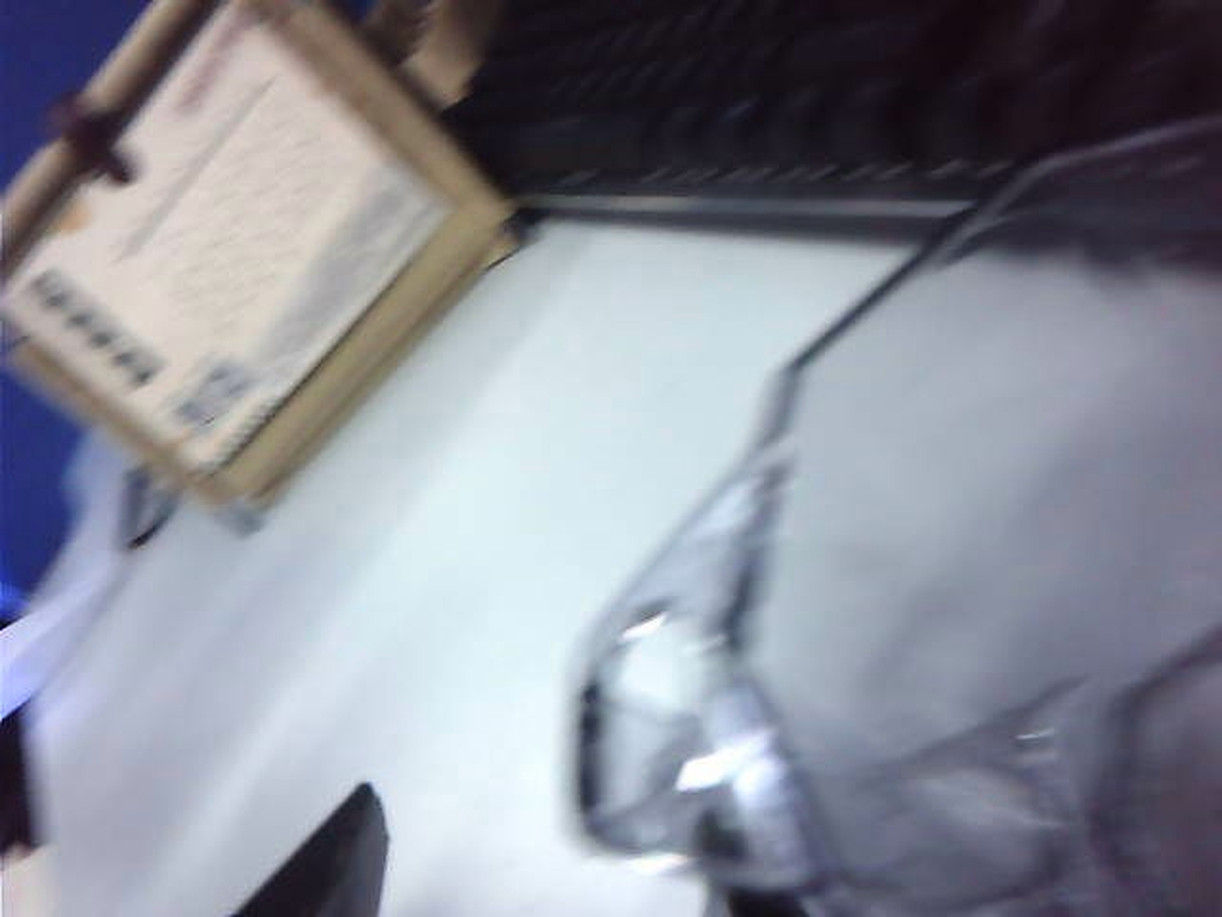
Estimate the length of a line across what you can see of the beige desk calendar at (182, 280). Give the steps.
Physical span ≈ 20.3 cm
Opposite edges: (67, 402), (385, 69)
Span in the image = √((385 - 67)² + (402 - 69)²) = 460 px
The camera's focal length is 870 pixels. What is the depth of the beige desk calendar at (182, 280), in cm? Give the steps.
Depth = focal length · physical span / span in the image = 870 · 20.3 / 460 = 38.4 cm
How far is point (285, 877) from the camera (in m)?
0.08
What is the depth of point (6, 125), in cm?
51.2
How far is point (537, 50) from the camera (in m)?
0.38
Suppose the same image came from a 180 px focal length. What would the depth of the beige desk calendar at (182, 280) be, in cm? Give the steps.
Depth = focal length · physical span / span in the image = 180 · 20.3 / 460 = 7.9 cm
